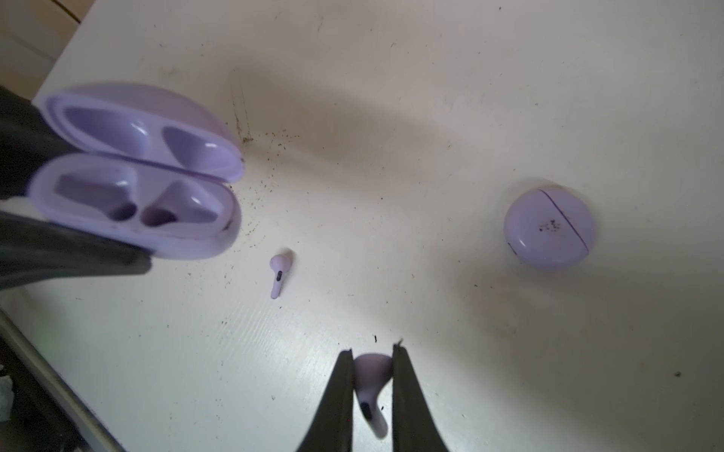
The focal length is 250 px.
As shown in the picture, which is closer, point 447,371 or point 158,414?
point 447,371

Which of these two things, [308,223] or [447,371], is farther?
[308,223]

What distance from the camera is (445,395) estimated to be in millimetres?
167

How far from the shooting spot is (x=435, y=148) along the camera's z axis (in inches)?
7.97

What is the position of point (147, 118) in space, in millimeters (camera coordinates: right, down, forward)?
(-61, -26, 69)

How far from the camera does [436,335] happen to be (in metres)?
0.175

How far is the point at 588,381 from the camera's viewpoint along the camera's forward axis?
0.153 meters

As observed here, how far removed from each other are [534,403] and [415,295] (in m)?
0.092

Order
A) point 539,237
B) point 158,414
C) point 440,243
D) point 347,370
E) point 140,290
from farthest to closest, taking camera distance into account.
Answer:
1. point 140,290
2. point 158,414
3. point 440,243
4. point 539,237
5. point 347,370

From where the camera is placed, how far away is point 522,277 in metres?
0.171

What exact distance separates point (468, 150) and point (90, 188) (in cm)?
20.3

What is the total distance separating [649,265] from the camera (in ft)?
0.518

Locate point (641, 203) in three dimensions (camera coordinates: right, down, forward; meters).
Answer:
(0.176, -0.009, 0.165)

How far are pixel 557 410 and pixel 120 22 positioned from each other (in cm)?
58.0

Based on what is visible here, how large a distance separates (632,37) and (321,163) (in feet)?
0.826

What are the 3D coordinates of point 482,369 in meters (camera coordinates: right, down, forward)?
(0.073, 0.092, 0.166)

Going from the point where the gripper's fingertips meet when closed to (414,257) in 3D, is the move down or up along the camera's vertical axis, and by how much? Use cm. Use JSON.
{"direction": "up", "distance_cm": 2.4}

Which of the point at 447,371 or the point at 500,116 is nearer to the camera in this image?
the point at 447,371

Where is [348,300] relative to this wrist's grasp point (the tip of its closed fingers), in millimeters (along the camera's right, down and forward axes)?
(-16, 8, 99)

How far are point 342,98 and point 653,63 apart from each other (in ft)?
0.764

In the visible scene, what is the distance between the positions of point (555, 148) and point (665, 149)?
6.5 cm

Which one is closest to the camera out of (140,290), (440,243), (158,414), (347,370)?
(347,370)

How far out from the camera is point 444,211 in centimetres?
19.1

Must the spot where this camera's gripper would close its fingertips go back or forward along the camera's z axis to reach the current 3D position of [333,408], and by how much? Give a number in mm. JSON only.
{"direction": "back", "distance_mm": 29}

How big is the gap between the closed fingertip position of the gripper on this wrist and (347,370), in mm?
17

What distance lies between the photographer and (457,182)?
194 millimetres

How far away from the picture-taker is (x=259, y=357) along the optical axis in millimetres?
199
